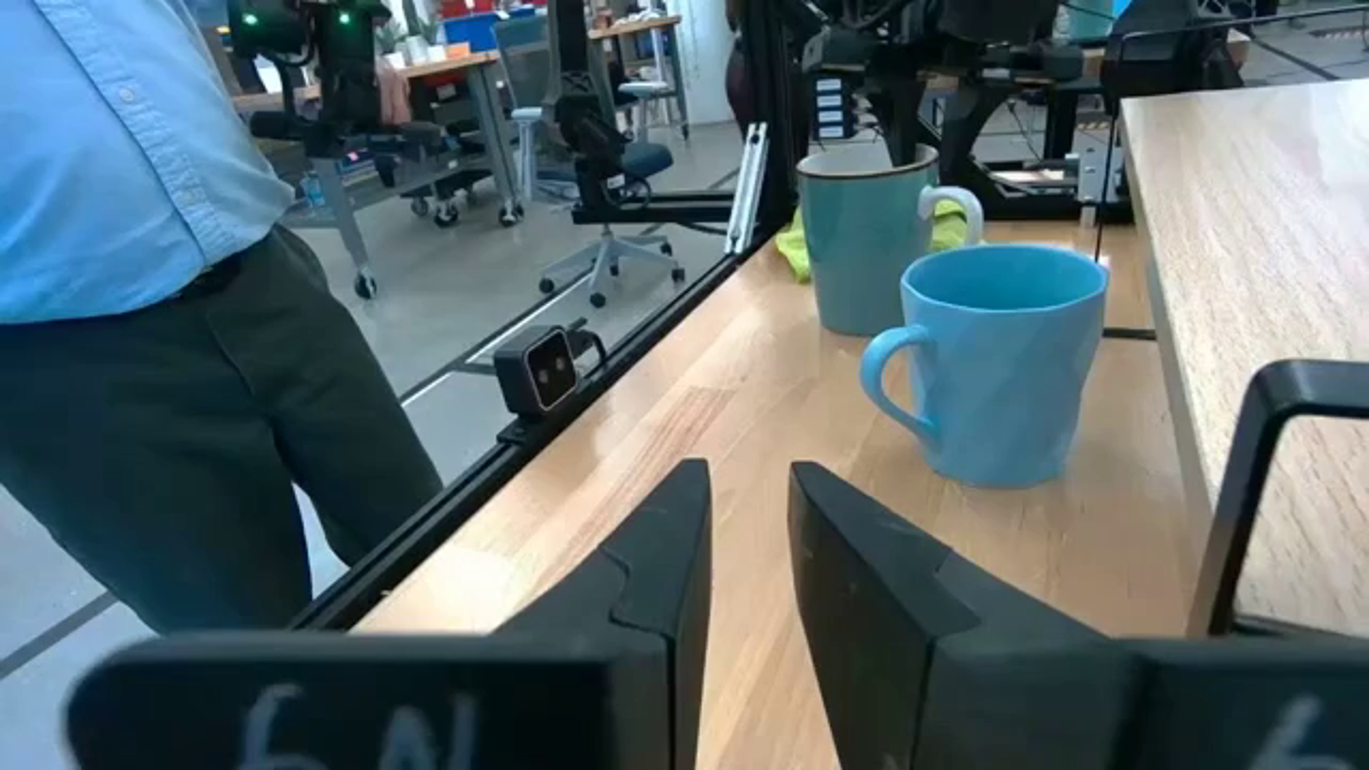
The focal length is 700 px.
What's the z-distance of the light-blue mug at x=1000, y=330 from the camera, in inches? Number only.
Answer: 11.4
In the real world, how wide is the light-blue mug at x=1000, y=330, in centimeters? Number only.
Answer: 8.8
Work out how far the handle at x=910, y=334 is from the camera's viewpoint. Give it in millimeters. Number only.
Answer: 316
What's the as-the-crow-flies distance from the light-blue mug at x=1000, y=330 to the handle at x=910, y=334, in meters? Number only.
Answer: 0.039
